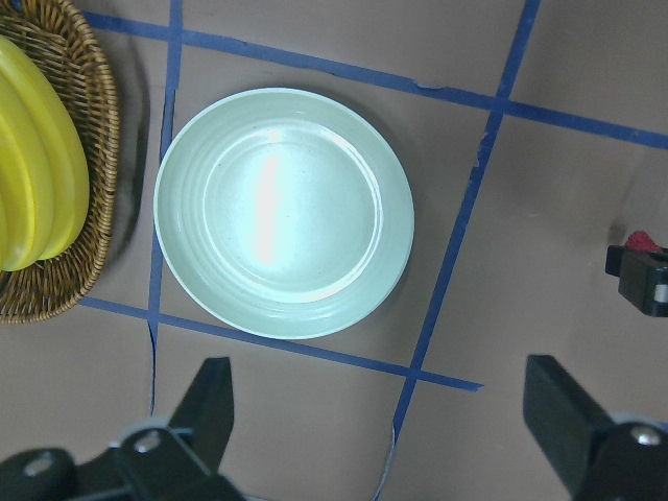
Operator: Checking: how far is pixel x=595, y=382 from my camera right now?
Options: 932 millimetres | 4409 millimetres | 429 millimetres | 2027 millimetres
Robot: 429 millimetres
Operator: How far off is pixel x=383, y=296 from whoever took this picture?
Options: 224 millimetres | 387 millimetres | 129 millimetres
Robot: 387 millimetres
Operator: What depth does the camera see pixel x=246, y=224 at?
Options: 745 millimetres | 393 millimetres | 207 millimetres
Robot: 393 millimetres
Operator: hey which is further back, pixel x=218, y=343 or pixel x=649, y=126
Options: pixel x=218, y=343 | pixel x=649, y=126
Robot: pixel x=218, y=343
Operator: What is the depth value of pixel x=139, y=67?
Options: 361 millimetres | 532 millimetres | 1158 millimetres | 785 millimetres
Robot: 361 millimetres
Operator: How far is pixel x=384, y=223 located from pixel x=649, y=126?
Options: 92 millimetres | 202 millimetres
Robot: 202 millimetres
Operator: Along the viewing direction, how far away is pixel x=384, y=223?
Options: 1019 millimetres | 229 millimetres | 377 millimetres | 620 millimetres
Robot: 377 millimetres
